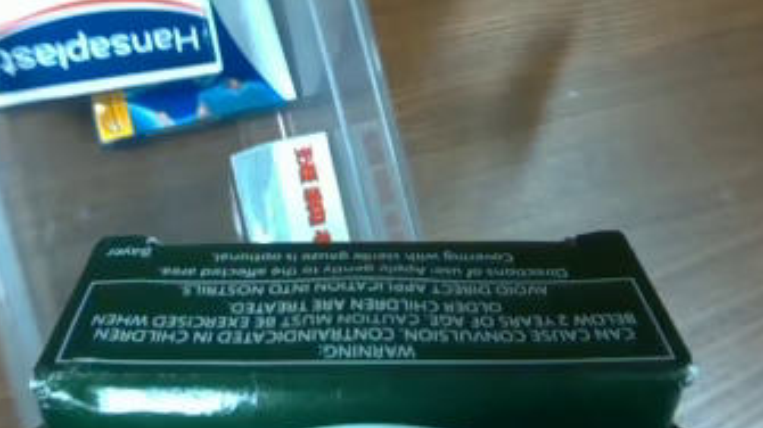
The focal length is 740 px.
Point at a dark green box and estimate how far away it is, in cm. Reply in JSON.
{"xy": [342, 410], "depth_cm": 6.9}
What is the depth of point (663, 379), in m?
0.070
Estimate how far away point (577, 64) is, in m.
0.393
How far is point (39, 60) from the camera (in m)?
0.236
